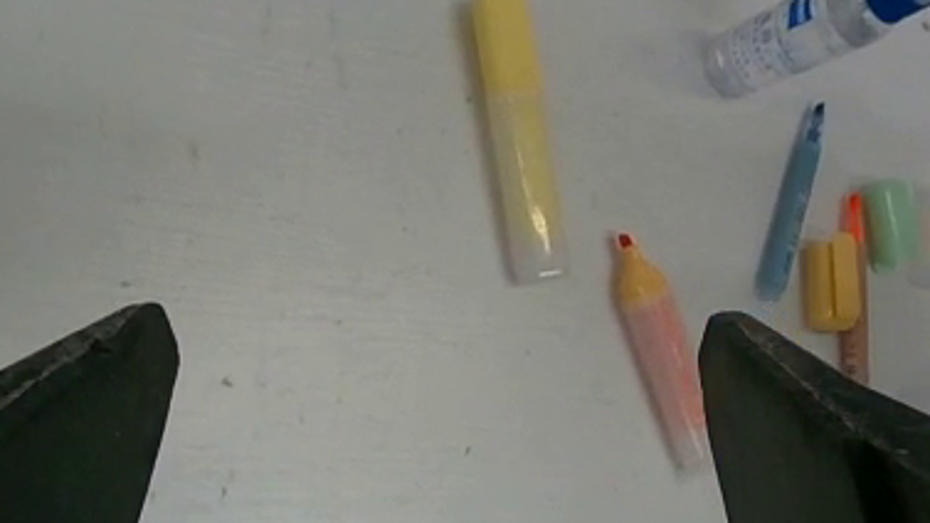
How far from the tips of my gripper is the teal marker seen at (773, 275), in inches? A rough figure will do. Number only.

13

In which direction and by how much should the end effector translate sideways to align with the orange-pink marker seen at (652, 321), in inches? A rough figure will do.

right by 3

What's the camera's distance to the orange-pink marker seen at (652, 321), in inches? A rough figure will do. Number only.

16

